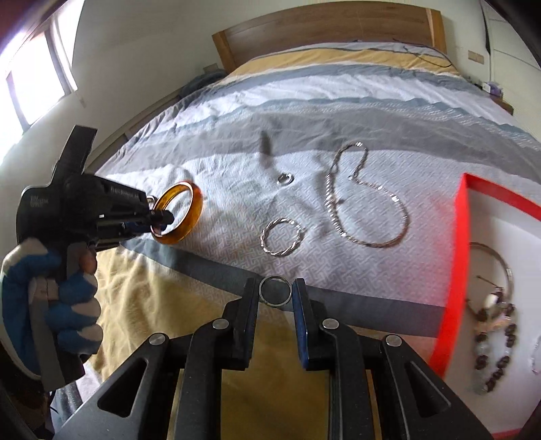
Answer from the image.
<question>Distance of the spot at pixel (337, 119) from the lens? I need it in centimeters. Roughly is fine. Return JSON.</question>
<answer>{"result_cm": 31}</answer>
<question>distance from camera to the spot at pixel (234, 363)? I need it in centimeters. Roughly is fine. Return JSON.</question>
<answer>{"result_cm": 7}</answer>
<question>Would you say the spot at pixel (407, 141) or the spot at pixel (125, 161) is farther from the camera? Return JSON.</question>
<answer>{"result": "spot at pixel (125, 161)"}</answer>
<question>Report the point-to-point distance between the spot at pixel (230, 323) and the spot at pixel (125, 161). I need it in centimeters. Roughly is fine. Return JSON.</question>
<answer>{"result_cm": 75}</answer>
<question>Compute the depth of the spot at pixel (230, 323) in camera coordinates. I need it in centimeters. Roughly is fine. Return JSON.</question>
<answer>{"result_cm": 8}</answer>
